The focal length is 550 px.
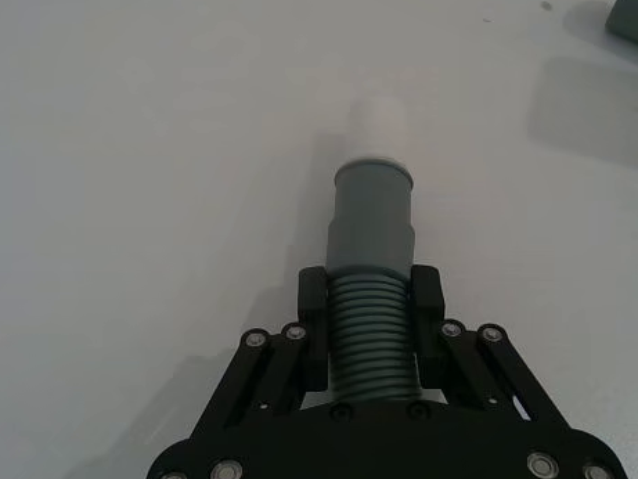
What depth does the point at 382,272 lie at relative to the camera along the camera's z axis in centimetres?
14.4

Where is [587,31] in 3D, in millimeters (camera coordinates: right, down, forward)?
(109, -85, 213)

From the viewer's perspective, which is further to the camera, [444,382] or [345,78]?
[345,78]

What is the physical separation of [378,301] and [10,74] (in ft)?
0.468

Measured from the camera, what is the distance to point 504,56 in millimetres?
199

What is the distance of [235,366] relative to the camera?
12.7 cm

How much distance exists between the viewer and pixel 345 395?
0.437 ft

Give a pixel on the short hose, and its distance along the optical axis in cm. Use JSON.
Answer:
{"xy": [372, 216], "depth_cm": 15.2}

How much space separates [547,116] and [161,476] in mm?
164

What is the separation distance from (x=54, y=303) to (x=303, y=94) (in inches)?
3.95

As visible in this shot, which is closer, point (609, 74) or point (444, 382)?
point (444, 382)

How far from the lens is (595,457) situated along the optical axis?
0.300 feet

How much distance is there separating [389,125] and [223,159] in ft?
0.172

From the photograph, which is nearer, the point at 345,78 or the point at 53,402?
the point at 53,402

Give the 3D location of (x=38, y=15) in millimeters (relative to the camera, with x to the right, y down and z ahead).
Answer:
(-99, -79, 194)

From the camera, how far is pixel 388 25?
0.661 ft

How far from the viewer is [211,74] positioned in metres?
0.186

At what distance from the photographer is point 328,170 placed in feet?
0.570
